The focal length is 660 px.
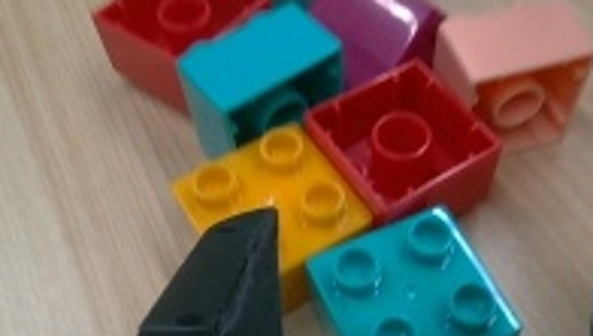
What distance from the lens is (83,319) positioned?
145 millimetres

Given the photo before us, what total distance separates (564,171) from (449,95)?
4.0 centimetres

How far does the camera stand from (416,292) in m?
0.121

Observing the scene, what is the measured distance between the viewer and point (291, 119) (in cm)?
15.4

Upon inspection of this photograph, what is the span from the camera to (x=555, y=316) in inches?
5.37

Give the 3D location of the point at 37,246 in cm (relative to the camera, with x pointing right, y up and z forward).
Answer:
(-5.8, -1.8, 15.7)

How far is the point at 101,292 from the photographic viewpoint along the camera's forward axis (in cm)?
14.9

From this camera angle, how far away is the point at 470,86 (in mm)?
140

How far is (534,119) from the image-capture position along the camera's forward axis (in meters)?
0.158

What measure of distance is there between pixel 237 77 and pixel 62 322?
0.211 ft

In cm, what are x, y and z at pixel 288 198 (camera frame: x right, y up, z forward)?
(-0.1, -0.6, 13.7)

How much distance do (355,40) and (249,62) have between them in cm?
3.1

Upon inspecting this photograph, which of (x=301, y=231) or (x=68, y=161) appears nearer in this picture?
(x=301, y=231)

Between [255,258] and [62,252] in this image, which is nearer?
[255,258]

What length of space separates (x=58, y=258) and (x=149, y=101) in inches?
1.93

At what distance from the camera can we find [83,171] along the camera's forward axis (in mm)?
170

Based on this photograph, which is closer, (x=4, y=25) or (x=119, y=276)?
(x=119, y=276)

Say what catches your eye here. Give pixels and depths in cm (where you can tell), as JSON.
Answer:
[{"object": "yellow brick", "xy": [279, 201]}, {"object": "upturned red brick", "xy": [403, 140], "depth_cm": 14.6}, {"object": "teal brick", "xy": [409, 307], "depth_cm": 12.0}]
